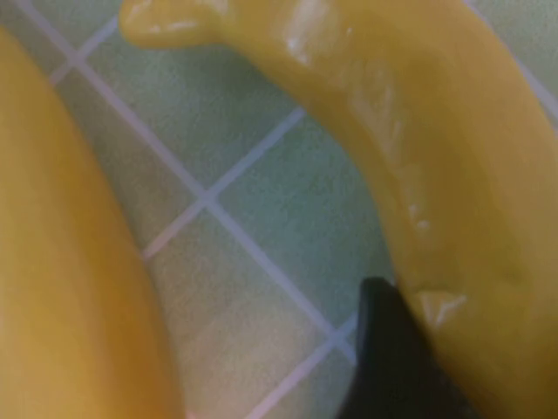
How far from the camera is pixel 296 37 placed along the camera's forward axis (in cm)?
10.5

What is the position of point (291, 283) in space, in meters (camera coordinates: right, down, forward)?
(0.004, 0.018, 0.152)

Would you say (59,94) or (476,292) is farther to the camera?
(59,94)

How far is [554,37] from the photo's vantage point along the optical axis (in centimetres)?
15.5

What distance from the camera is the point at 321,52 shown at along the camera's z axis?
103 mm

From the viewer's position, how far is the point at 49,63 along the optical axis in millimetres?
157

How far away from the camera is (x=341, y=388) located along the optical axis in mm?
150

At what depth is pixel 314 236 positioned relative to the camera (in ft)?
0.501

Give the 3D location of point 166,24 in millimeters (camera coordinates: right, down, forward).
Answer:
(-25, -45, 122)

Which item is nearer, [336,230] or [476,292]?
[476,292]

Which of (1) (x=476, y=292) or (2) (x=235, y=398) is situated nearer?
(1) (x=476, y=292)

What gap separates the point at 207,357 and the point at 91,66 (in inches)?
3.59

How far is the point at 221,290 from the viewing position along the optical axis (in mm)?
152

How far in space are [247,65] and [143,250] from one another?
62 millimetres

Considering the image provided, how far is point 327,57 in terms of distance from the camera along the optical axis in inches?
4.04

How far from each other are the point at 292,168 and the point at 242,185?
0.60 inches

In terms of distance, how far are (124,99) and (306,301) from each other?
0.079 metres

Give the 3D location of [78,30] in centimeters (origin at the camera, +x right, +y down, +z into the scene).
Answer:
(-5.8, -5.6, 15.7)

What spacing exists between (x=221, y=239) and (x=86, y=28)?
7.4 centimetres

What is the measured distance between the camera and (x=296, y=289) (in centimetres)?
15.2

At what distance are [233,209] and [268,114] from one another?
0.030 meters
